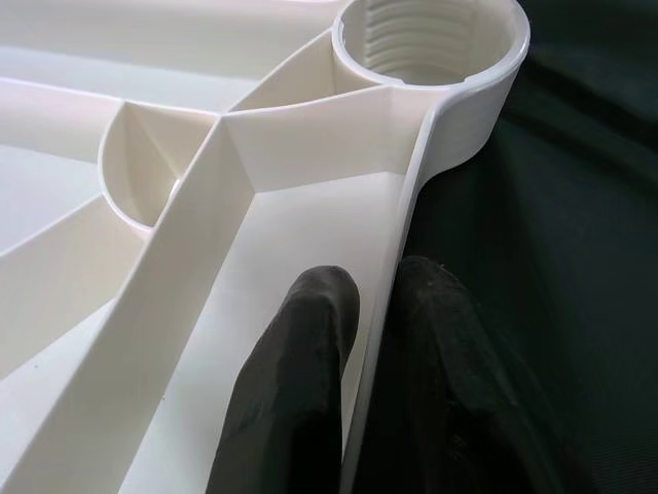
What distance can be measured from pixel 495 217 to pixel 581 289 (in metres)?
0.035

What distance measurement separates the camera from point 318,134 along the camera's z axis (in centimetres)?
13.7

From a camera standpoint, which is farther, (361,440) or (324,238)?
(324,238)

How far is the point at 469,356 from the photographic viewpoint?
2.44 inches

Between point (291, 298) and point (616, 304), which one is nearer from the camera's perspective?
point (291, 298)

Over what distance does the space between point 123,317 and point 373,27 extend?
132 mm

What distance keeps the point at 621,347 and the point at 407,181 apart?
0.244 ft

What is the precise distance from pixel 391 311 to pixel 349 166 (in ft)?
0.237

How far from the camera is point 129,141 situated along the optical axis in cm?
14.3

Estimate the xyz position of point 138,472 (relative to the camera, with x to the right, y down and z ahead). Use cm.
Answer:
(-5.1, 5.9, 10.8)

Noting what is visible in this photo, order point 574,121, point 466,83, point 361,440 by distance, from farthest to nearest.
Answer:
point 574,121 → point 466,83 → point 361,440

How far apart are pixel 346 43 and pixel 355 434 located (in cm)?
13.1

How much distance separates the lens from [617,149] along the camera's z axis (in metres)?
0.152

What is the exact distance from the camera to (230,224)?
0.145 m

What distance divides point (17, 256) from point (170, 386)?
0.058 meters

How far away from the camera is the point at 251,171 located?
0.494 feet

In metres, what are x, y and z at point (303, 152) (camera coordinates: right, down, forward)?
(-0.010, -0.032, 0.144)

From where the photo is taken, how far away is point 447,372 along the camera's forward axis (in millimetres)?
61

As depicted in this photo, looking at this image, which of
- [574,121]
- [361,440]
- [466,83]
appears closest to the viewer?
[361,440]

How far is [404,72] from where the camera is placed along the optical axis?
0.163m

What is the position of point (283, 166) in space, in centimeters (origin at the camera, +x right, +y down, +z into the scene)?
(-1.8, -2.8, 14.9)

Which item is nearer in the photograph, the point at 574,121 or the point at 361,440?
the point at 361,440

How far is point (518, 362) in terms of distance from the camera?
63 millimetres
